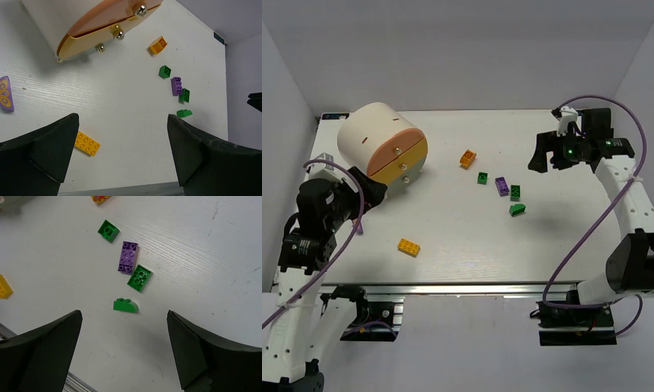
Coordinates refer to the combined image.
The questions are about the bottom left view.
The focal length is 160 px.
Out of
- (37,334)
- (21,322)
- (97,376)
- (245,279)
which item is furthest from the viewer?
(21,322)

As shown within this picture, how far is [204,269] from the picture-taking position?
312 millimetres

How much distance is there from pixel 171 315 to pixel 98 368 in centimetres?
32.1

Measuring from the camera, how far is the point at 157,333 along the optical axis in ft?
1.13

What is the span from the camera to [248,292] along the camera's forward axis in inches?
11.61

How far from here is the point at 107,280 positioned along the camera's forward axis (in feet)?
1.20

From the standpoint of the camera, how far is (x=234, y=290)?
0.30 m

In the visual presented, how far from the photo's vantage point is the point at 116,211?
0.35 m

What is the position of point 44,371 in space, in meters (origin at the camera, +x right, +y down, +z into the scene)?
(-0.047, 0.041, 0.086)

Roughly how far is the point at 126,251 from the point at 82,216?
0.14 metres

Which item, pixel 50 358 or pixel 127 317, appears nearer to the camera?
pixel 50 358

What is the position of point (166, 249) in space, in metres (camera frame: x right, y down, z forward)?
(0.071, -0.096, 0.328)

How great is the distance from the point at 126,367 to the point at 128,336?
7.4 centimetres

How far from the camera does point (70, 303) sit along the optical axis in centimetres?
39.8

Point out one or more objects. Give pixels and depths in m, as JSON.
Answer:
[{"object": "purple brick", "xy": [128, 257], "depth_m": 0.329}, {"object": "flat green brick", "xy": [139, 278], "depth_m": 0.327}, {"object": "square green brick", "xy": [108, 230], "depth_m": 0.345}, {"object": "rounded green brick", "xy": [126, 305], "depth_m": 0.326}]

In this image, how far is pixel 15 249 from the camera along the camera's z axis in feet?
1.42

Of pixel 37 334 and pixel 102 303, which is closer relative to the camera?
pixel 37 334

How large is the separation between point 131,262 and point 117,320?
136mm
